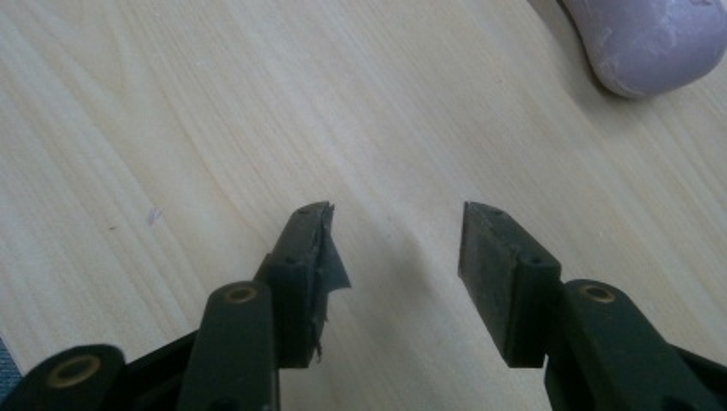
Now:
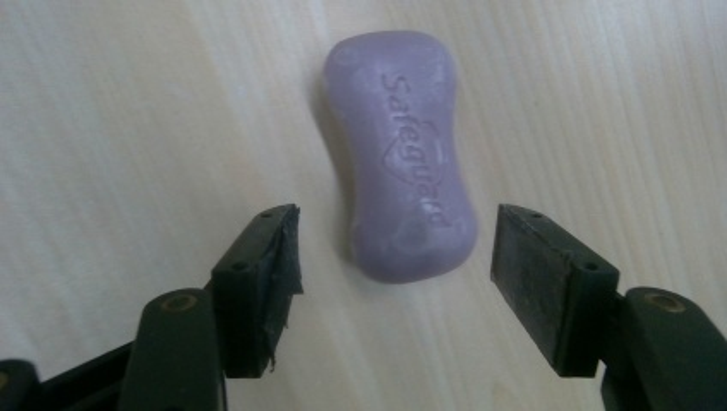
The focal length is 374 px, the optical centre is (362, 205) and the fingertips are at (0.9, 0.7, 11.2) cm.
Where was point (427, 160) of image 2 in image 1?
out of view
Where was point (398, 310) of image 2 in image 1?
[649, 147]
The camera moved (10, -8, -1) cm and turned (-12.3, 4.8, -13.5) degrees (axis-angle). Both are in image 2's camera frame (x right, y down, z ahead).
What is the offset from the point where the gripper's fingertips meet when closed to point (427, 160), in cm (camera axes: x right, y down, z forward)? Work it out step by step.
Match in image 1: out of view, so can't triangulate
Depth by eye ≈ 13.7 cm
Right of the camera = (x - centre x) · depth / focal length = (427 - 362) · 13.7 / 374 = 2.4 cm
Down from the camera = (y - centre y) · depth / focal length = (160 - 205) · 13.7 / 374 = -1.6 cm
From the fingertips = (right, down, depth) - fingertips = (2.4, -1.6, 13.7) - (0.9, 0.7, 11.2) = (1.5, -2.3, 2.5) cm
Between the fingers? no
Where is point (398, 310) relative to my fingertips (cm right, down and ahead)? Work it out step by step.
Match in image 1: (649, 147)
Lens distortion: small
With the camera's turn undone = (649, 147) rotated by (12.3, -4.8, 13.5) degrees = (626, 133)
Disparity in x = 626 - 398 = 228 px
Pixels from centre = 626 - 362 = 264 px
Depth = (focal length · move right - pixels from centre · move ahead) / disparity = (374 · 10 - 264 · (-1)) / 228 = (3740 - (-264)) / 228 = 4004 / 228 = 17.6 cm
Right of the camera = (x - centre x) · depth / focal length = (398 - 362) · 17.6 / 374 = 1.7 cm
Down from the camera = (y - centre y) · depth / focal length = (310 - 205) · 17.6 / 374 = 4.9 cm
From the fingertips = (right, down, depth) - fingertips = (1.7, 4.9, 17.6) - (0.9, 0.7, 11.2) = (0.8, 4.2, 6.4) cm
Between the fingers? no
